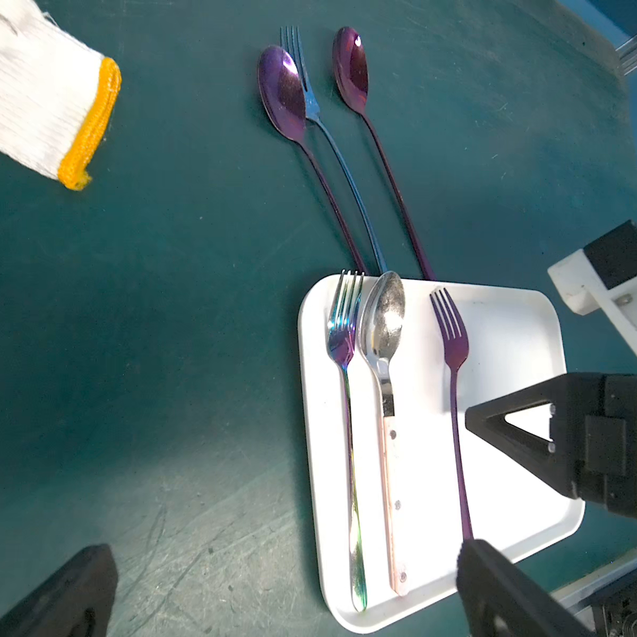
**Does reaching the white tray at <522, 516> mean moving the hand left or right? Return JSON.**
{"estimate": "right"}

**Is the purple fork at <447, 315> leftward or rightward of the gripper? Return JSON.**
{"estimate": "right"}

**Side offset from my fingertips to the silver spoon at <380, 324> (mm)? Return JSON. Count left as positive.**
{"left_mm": -63}

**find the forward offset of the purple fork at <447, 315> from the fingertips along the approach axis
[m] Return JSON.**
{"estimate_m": 0.208}

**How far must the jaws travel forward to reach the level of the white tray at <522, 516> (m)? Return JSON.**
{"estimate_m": 0.150}

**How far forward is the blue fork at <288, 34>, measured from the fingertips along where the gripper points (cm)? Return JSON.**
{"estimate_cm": 27.8}

